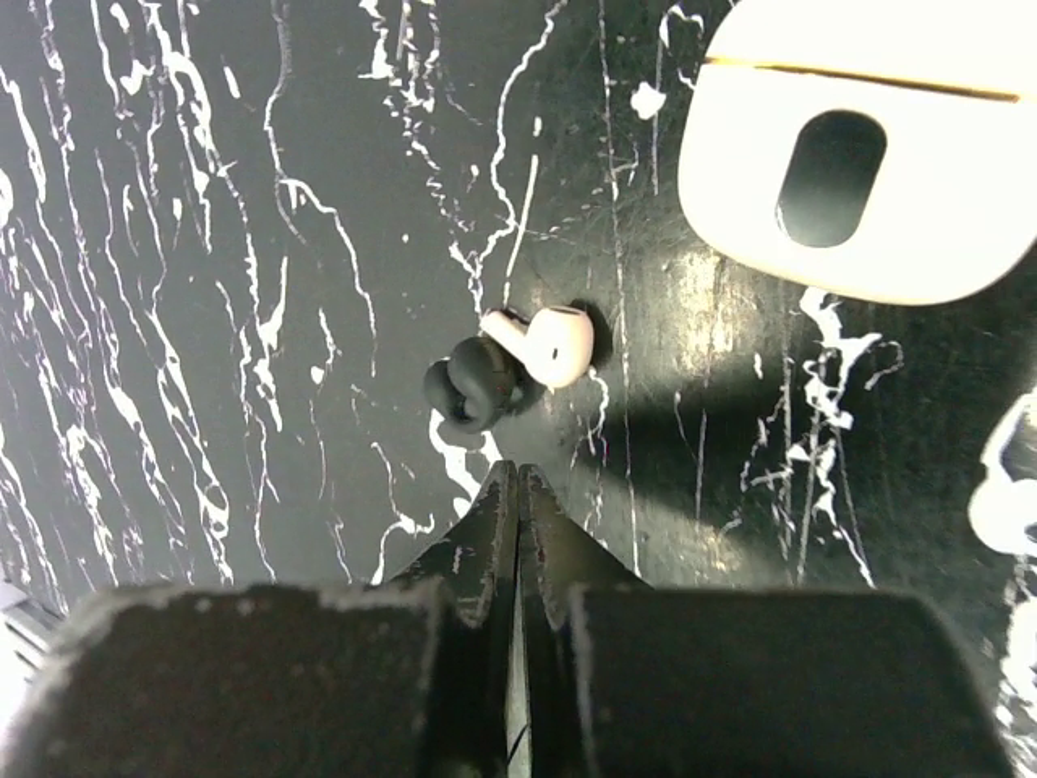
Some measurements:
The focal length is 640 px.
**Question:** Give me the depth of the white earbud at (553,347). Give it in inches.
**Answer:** Approximately 5.6 in.

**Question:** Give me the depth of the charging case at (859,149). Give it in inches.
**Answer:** Approximately 3.4 in.

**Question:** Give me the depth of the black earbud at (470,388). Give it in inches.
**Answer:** Approximately 6.3 in.

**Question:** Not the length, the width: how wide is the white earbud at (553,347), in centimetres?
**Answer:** Approximately 1.5 cm.

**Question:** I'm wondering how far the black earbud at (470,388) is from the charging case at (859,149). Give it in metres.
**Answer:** Approximately 0.100 m.

